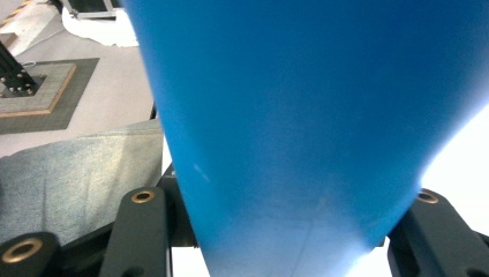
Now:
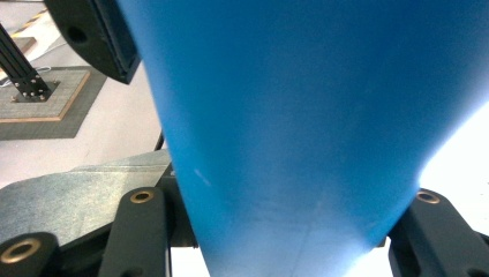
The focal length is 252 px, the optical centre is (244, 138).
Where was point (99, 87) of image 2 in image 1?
[87, 79]
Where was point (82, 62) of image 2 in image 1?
[67, 56]
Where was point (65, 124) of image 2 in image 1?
[55, 116]
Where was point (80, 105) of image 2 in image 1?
[69, 98]
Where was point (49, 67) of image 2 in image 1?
[33, 62]
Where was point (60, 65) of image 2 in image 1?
[45, 59]
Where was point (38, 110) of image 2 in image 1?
[27, 104]
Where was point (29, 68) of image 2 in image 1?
[14, 63]
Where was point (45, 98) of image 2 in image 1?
[33, 92]
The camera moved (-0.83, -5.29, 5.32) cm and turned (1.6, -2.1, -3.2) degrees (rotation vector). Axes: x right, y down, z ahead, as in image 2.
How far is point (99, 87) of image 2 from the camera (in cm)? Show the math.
Same point in image 1: (87, 79)
Lens distortion: small
Without the rotation = (87, 79) rotated by (-1.6, 2.1, 3.2) degrees = (104, 79)
Disparity in y = 79 - 87 = -8 px, too small to triangulate
Depth ~ 134.7 cm
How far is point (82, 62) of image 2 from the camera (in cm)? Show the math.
Same point in image 1: (67, 56)
Lens distortion: small
Without the rotation = (67, 56) rotated by (-1.6, 2.1, 3.2) degrees = (86, 56)
Disparity in y = 56 - 62 = -6 px, too small to triangulate
Depth ~ 146.5 cm
